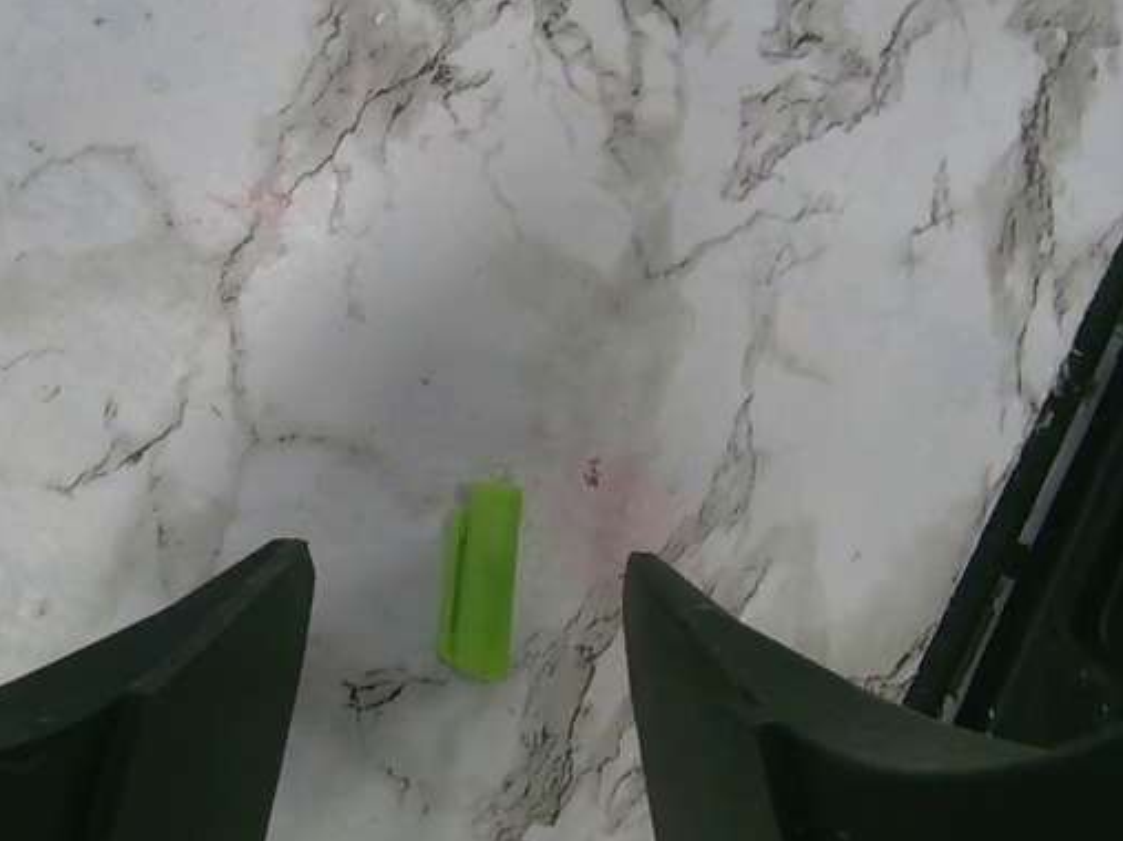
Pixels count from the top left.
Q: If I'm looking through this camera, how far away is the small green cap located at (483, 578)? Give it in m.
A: 0.185
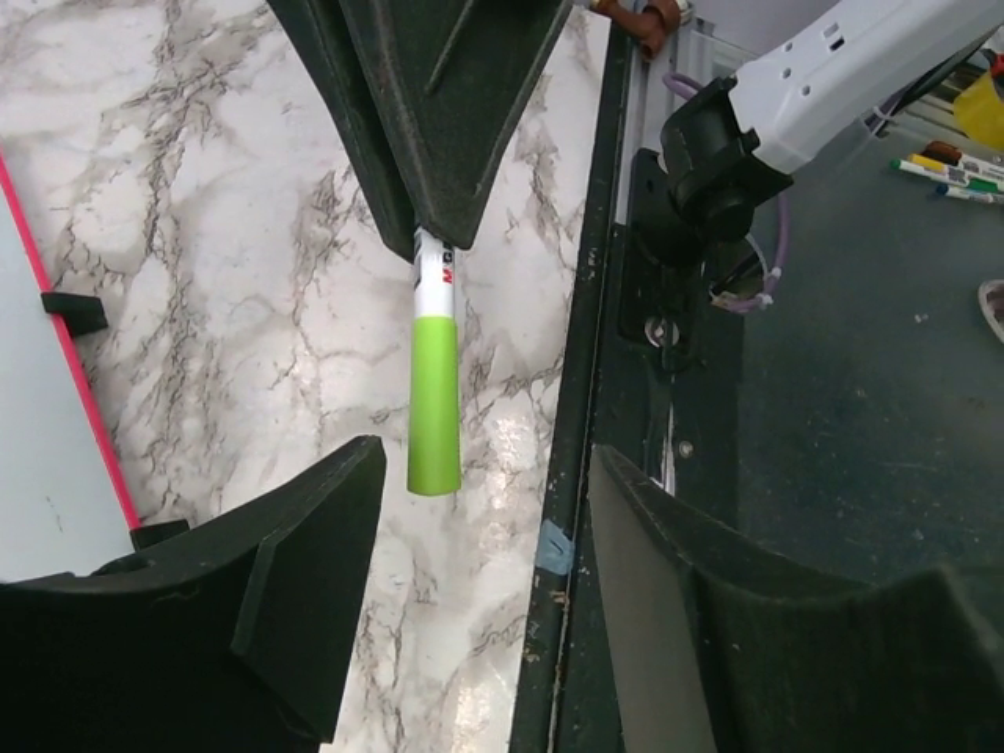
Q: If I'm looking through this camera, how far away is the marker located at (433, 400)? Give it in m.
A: 0.140
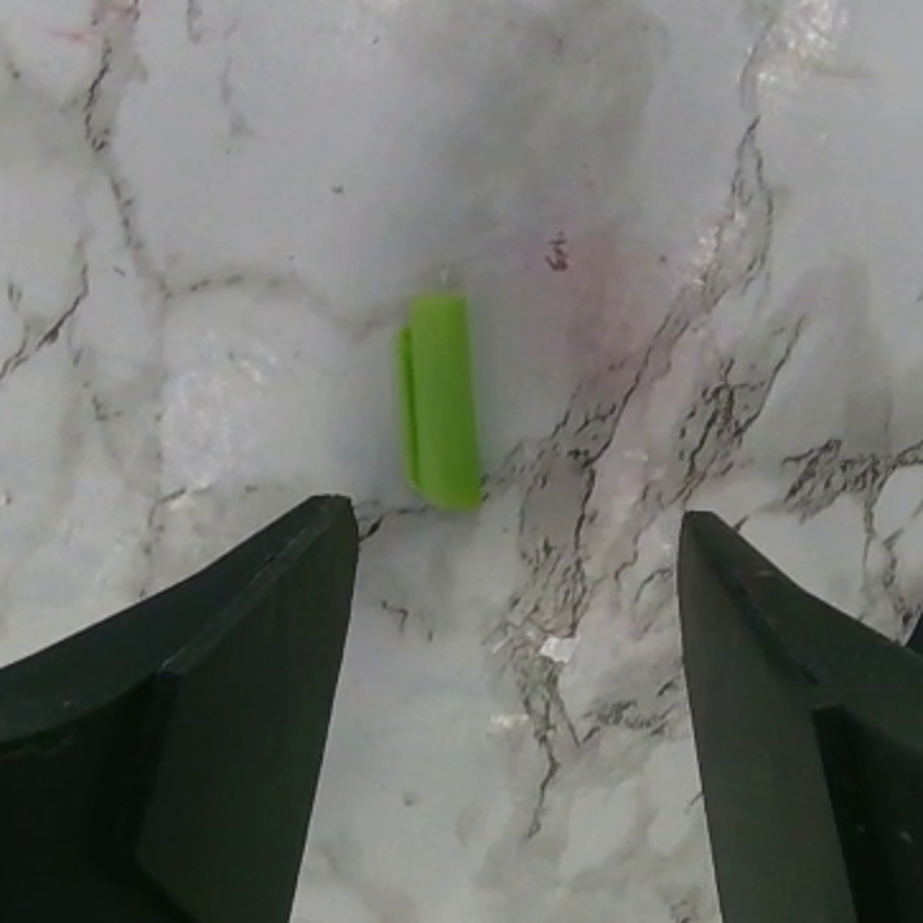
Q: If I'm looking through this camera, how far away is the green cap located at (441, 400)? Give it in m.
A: 0.196
